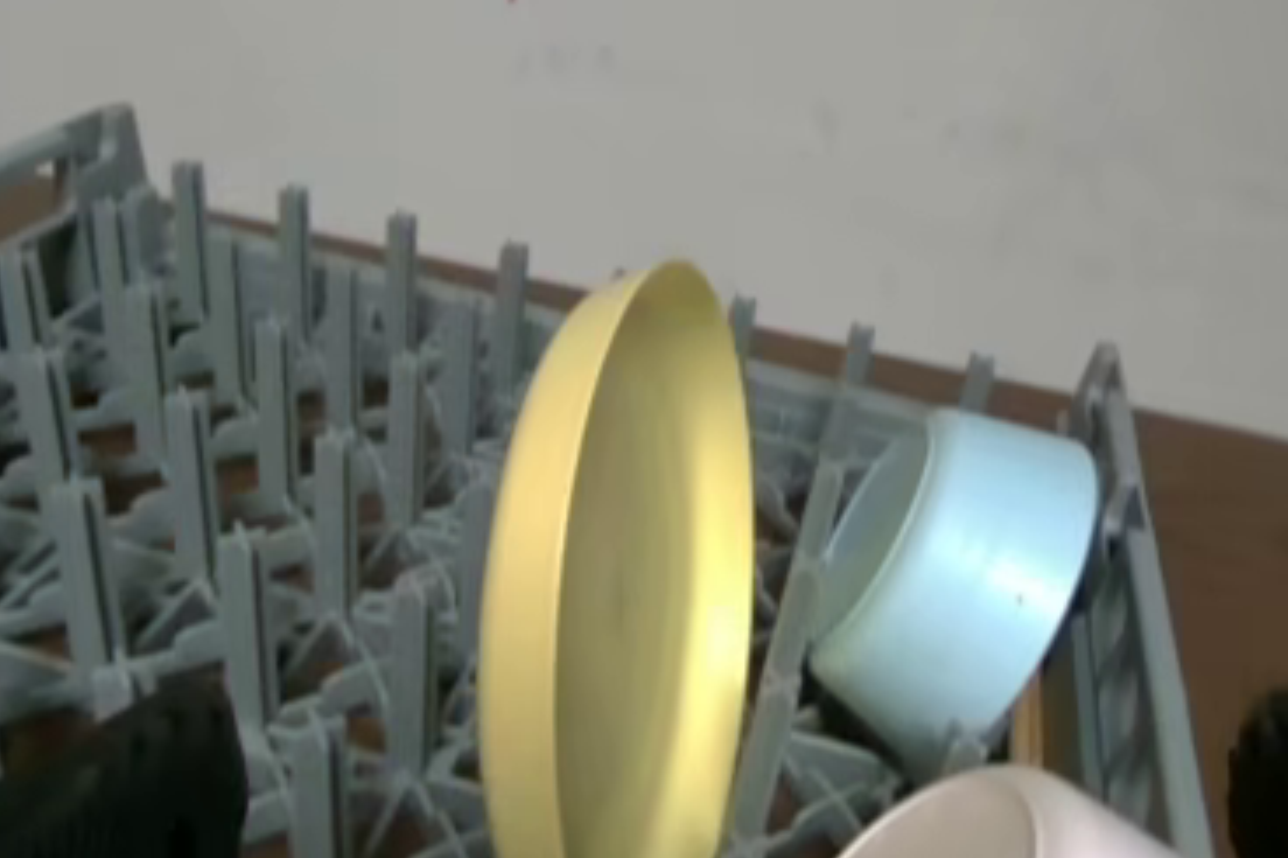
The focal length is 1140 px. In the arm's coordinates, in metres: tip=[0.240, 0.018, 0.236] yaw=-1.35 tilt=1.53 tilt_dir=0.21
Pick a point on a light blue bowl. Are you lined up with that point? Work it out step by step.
Light blue bowl: at (964, 534)
Going straight down, the gripper lands: below the picture
Error right in the picture ≈ 0.089 m
Error up in the picture ≈ 0.200 m
Picture right, in the arm's axes = (cos(yaw), sin(yaw)) = (cos(-1.35), sin(-1.35)) = (0.219, -0.976)
Picture up, in the arm's axes = (-sin(yaw), cos(yaw)) = (0.976, 0.219)
Move = error right × picture right + error up × picture up = 0.089 × (0.219, -0.976) + 0.200 × (0.976, 0.219) = (0.215, -0.043) m
New position = tip + move = (0.240, 0.018) + (0.215, -0.043) = (0.455, -0.025) m
Length of the move = √(0.215² + (-0.043)²) = 0.219 m
Lined up (within 0.02 m)? 0.219 ≥ 0.02, so no
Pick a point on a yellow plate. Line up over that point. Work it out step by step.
Yellow plate: at (614, 625)
Going straight down, the gripper lands: below the picture
Error right in the picture ≈ -0.008 m
Error up in the picture ≈ 0.179 m
Picture right, in the arm's axes = (cos(yaw), sin(yaw)) = (cos(-1.35), sin(-1.35)) = (0.219, -0.976)
Picture up, in the arm's axes = (-sin(yaw), cos(yaw)) = (0.976, 0.219)
Move = error right × picture right + error up × picture up = -0.008 × (0.219, -0.976) + 0.179 × (0.976, 0.219) = (0.173, 0.047) m
New position = tip + move = (0.240, 0.018) + (0.173, 0.047) = (0.413, 0.065) m
Length of the move = √(0.173² + 0.047²) = 0.179 m
Lined up to begin with (within 0.02 m)? 0.179 ≥ 0.02, so no
